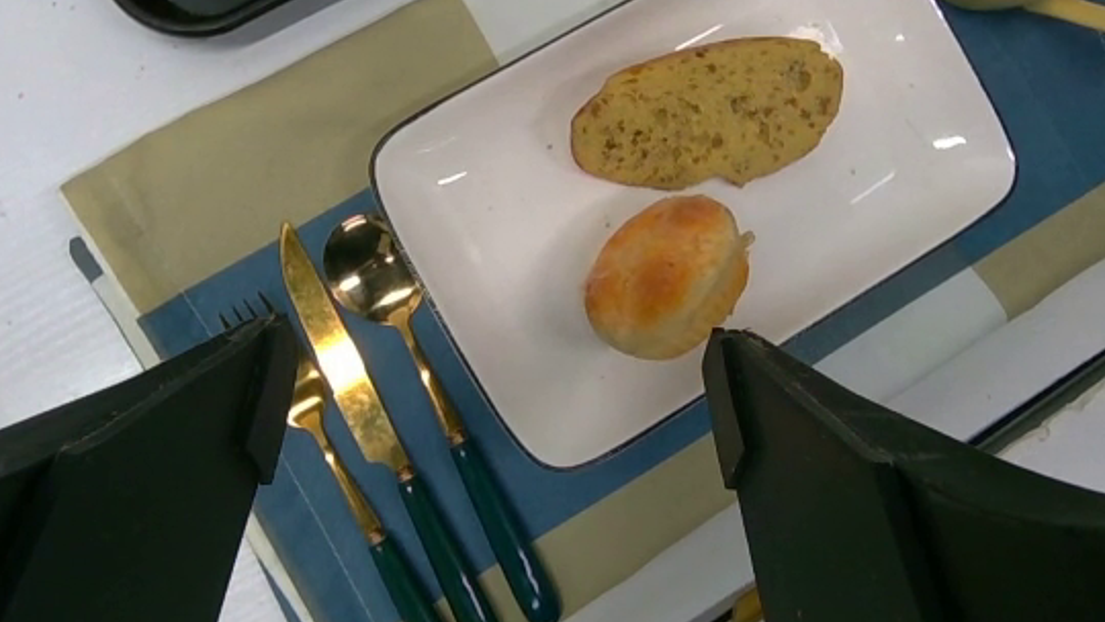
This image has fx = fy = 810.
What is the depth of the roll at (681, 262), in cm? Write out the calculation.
True size ≈ 6.7 cm
Edge pixels: (608, 343), (730, 210)
Size in pixels = sqrt((730 - 608)^2 + (343 - 210)^2) = 180 px
Distance = focal length * true size / size in pixels = 810 * 6.7 / 180 = 30.1 cm
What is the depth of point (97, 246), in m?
0.320
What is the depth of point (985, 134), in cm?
34.7
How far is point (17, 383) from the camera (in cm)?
31.7
